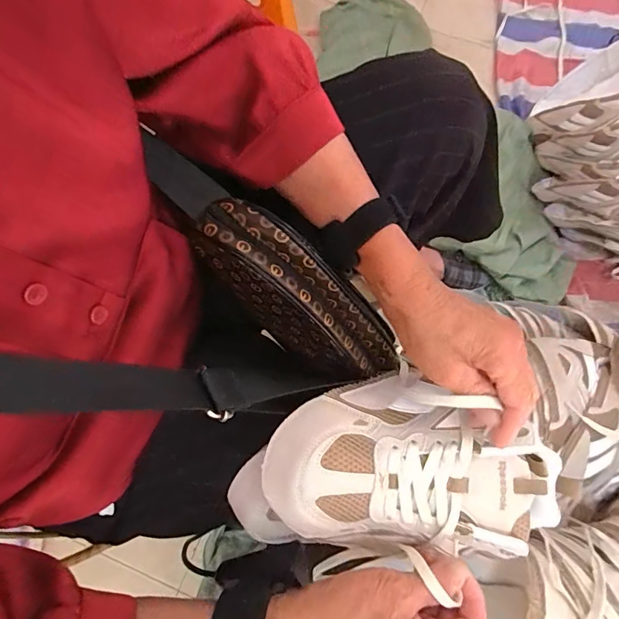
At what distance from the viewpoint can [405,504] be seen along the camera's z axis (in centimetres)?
31.4

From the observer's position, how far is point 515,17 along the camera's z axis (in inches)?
41.39

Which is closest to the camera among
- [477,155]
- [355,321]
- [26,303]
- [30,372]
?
[30,372]

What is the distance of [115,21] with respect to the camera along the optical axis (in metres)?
0.228

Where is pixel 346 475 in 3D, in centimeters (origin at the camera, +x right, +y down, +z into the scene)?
(2.6, 11.7, 30.2)

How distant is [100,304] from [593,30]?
1.338 metres

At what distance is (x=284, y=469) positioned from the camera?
0.297 meters

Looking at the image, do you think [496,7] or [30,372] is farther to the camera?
[496,7]

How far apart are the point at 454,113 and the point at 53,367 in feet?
1.166

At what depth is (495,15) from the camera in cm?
106.5

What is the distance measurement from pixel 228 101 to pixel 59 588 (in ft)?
1.157

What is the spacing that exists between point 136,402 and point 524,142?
0.874 m

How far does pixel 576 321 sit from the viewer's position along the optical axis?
24.69 inches

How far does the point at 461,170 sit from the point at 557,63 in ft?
2.839

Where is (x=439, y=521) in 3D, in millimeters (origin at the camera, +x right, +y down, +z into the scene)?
(96, 156, 317)

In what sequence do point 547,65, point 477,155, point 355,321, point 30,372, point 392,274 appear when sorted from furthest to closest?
point 547,65 > point 477,155 > point 355,321 > point 392,274 > point 30,372

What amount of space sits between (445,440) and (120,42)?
0.328 m

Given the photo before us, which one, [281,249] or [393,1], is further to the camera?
[393,1]

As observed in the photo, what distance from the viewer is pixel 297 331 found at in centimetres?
38.7

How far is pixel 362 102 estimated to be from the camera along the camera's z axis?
372 millimetres

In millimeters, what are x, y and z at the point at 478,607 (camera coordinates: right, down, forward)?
(112, 198, 286)

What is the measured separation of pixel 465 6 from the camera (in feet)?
3.512

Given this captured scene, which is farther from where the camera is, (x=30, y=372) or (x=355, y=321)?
(x=355, y=321)
